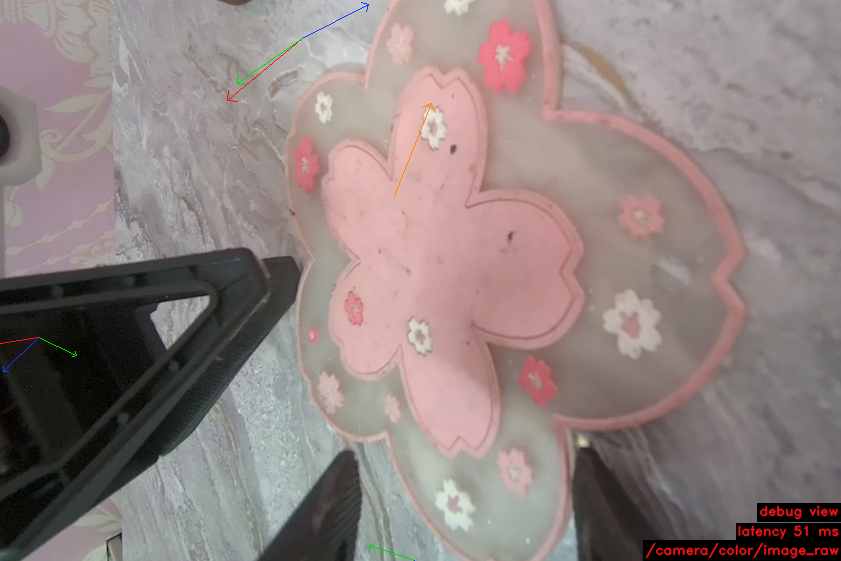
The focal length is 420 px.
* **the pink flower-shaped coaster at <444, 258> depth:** 11.9 cm.
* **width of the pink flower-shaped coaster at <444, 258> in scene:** 14.2 cm.
